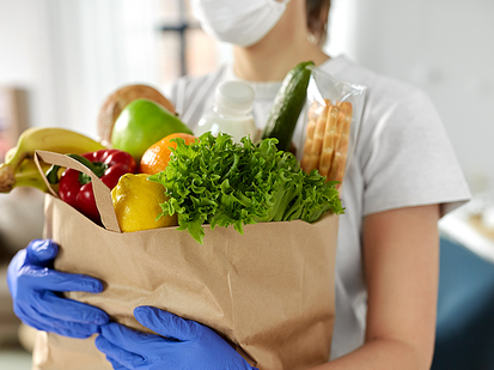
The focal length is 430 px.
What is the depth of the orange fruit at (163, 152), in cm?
60.1
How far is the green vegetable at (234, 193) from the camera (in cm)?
51.6
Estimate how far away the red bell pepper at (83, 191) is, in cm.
60.6
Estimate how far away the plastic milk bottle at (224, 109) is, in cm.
67.8
